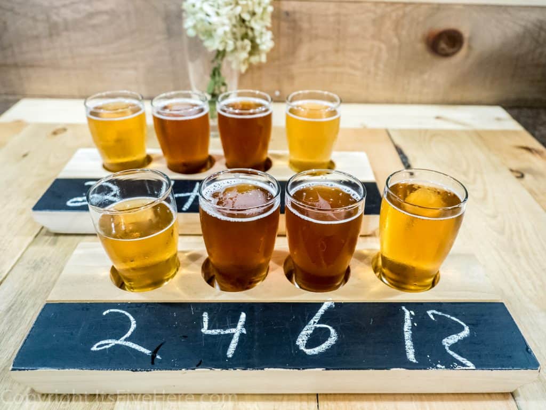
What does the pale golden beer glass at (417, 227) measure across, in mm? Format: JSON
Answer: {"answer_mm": 59}
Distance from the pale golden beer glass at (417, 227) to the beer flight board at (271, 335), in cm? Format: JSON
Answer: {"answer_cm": 13.2}
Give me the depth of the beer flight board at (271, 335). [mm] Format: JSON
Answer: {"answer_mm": 496}
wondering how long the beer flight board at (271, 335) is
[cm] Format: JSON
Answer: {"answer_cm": 34.8}
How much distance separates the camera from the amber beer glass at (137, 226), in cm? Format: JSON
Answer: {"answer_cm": 51.8}
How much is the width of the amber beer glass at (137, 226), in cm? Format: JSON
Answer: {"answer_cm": 6.0}
